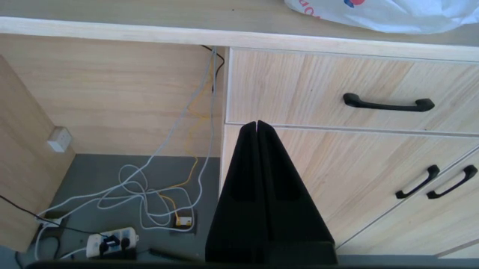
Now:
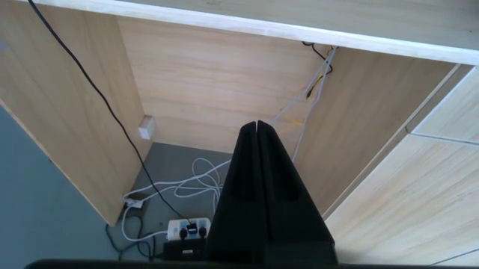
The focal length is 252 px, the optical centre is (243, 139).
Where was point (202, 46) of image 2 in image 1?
[87, 48]
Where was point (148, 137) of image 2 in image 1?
[62, 149]
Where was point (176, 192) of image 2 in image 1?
[99, 204]
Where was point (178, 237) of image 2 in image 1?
[98, 253]
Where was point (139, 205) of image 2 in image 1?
[57, 224]
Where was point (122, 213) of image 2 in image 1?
[36, 235]
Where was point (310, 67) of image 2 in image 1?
[205, 59]
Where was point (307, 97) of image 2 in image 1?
[212, 91]
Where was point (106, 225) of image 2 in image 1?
[16, 252]
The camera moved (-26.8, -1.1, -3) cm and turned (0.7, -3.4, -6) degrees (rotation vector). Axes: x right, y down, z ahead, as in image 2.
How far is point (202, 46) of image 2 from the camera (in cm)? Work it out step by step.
Match in image 1: (87, 48)
Lens distortion: small
With the camera's turn undone = (87, 48) rotated by (-0.7, 3.4, 6) degrees = (117, 40)
Disparity in x = 117 - 202 = -85 px
Pixels from centre = 117 - 243 = -126 px
Depth = (focal length · move right - pixels from centre · move ahead) / disparity = (252 · (-26.8) - (-126) · (-3)) / (-85) = (-6753.6 - 378) / (-85) = -7131.6 / (-85) = 83.9 cm
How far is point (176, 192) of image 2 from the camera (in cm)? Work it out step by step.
Match in image 1: (99, 204)
Lens distortion: small
With the camera's turn undone = (99, 204) rotated by (-0.7, 3.4, 6) degrees = (112, 191)
Disparity in x = 112 - 176 = -64 px
Pixels from centre = 112 - 243 = -131 px
Depth = (focal length · move right - pixels from centre · move ahead) / disparity = (252 · (-26.8) - (-131) · (-3)) / (-64) = (-6753.6 - 393) / (-64) = -7146.6 / (-64) = 111.7 cm
